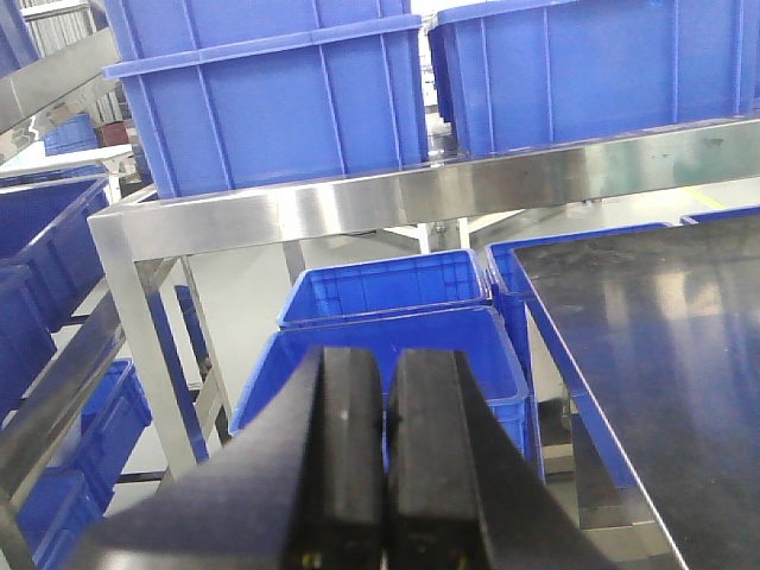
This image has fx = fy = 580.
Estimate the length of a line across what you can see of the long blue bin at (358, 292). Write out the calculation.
Actual size ≈ 43.5 cm
Edges: (285, 302), (484, 275)
Size in pixels = sqrt((484 - 285)^2 + (302 - 275)^2) = 201 px
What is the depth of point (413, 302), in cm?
143.0
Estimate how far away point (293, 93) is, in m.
0.643
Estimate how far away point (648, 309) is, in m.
0.466
